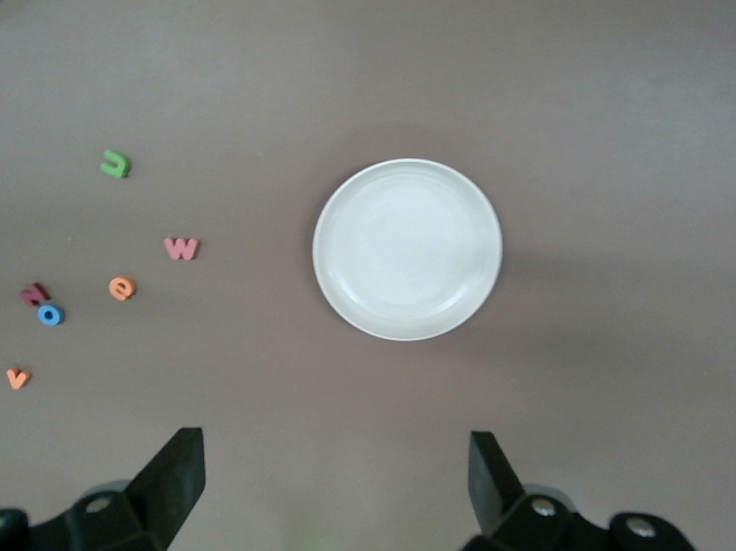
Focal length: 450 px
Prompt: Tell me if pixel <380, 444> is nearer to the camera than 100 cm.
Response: Yes.

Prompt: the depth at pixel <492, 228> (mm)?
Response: Looks like 472 mm.

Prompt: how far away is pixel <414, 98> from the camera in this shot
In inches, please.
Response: It's roughly 18 in from the lens.

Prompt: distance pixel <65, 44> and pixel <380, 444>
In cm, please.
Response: ~56 cm

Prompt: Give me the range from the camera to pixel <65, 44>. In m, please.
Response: 0.45 m from the camera.

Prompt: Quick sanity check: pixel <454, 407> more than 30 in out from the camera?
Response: No.

